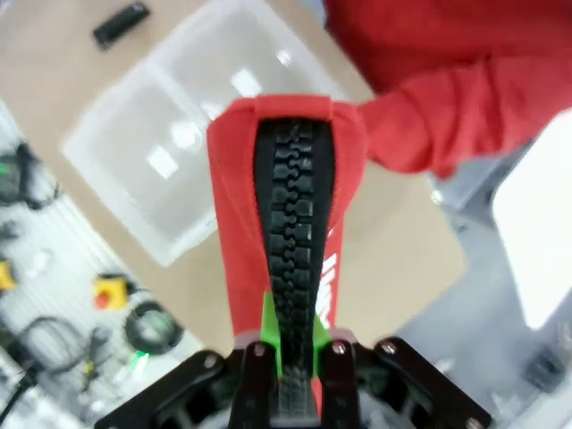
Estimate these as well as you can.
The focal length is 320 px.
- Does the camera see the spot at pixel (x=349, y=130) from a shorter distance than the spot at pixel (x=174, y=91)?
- yes
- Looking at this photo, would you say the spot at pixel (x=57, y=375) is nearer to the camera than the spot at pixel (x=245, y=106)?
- no
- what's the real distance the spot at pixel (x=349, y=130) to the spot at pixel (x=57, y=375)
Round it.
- 112 centimetres or so.
